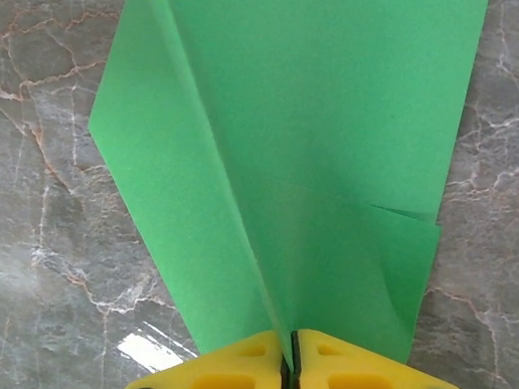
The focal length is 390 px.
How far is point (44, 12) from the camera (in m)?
0.117
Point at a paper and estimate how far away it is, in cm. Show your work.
Position in the image: (279, 107)
Edge pixels: (98, 145), (448, 161)
Apparent span = sqrt((448 - 98)^2 + (161 - 145)^2) = 350 px
Actual span ≈ 9.3 cm
Depth = focal length * actual span / apparent span = 390 * 9.3 / 350 = 10.4 cm
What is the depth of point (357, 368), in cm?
7.1
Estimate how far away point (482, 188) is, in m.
0.090
